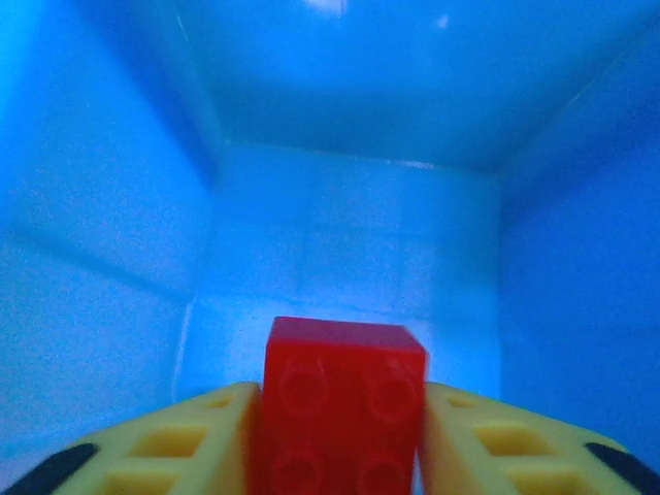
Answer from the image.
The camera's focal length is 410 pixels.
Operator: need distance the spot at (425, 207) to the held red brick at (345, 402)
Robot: ~4.6 inches
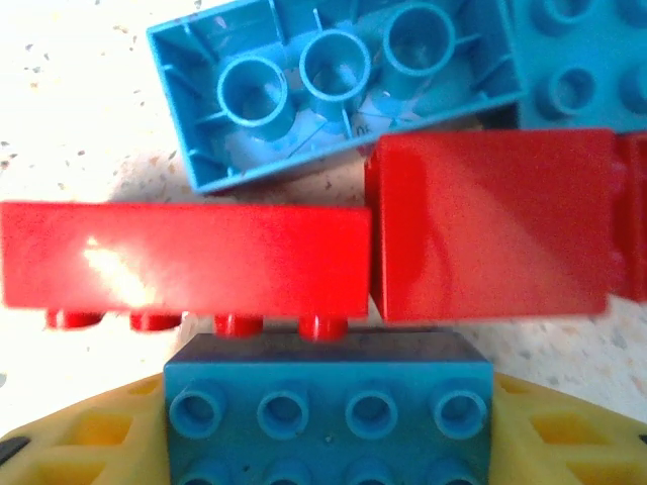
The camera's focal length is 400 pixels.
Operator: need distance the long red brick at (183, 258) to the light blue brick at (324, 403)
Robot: ~1.5 inches
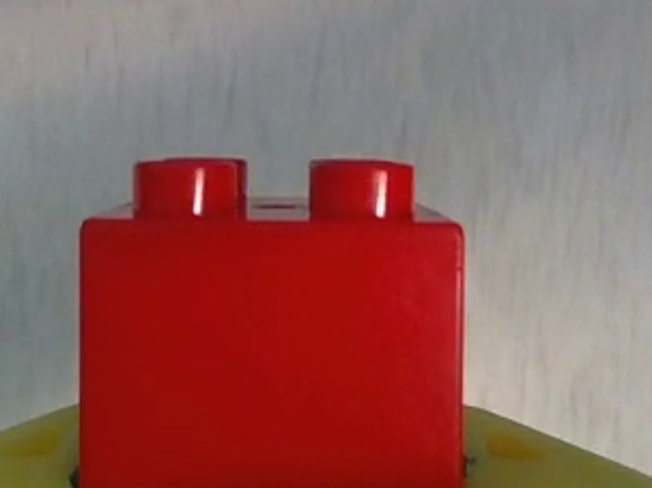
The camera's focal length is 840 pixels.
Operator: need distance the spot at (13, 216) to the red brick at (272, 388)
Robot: ~9.7 inches
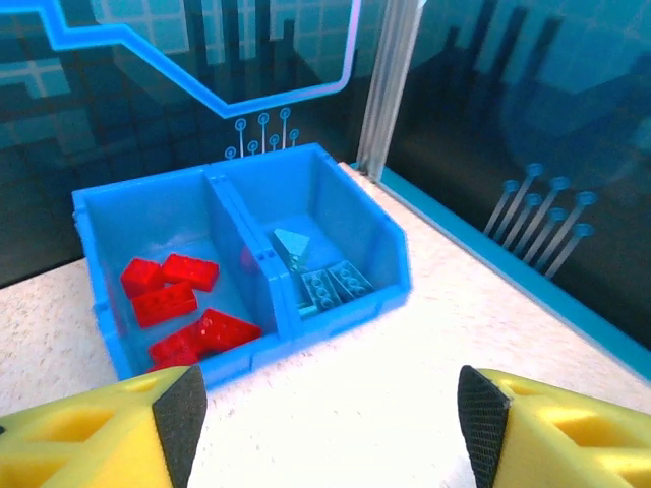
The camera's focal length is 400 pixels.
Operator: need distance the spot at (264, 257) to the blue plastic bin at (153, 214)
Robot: ~7.2 inches
